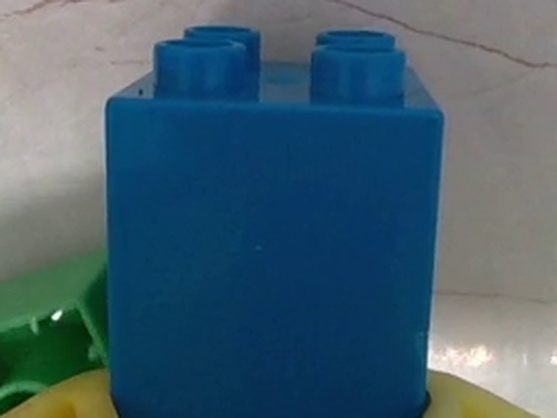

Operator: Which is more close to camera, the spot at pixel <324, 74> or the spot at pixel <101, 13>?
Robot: The spot at pixel <324, 74>
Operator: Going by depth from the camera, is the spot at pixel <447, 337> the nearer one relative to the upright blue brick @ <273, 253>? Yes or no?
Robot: No
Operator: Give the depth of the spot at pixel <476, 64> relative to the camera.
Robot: 10.5 centimetres
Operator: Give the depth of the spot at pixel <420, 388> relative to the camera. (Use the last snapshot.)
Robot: 8.1 centimetres
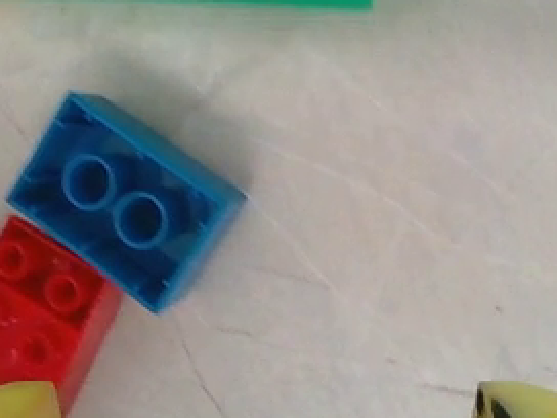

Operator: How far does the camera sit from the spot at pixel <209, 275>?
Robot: 21.0 centimetres
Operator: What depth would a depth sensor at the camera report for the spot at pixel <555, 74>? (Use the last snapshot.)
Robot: 18.7 centimetres
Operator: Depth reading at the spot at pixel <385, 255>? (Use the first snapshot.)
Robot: 7.6 centimetres
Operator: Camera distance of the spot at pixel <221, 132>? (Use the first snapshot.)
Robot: 7.4 centimetres
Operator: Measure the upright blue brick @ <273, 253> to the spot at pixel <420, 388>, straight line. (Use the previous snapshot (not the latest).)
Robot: 2.0 centimetres
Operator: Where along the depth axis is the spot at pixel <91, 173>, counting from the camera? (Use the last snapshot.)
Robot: 19.6 centimetres
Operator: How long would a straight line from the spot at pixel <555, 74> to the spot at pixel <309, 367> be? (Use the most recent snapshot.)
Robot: 9.3 centimetres
